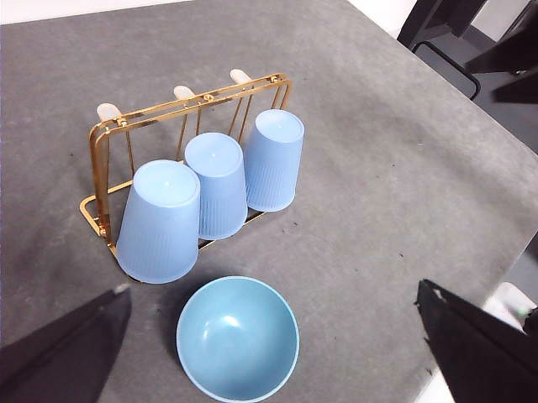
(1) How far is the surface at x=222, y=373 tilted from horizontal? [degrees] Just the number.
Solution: 22
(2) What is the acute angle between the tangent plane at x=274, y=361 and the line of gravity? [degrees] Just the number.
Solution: 44
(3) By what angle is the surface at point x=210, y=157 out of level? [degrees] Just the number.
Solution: 4
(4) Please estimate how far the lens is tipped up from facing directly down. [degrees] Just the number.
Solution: 40
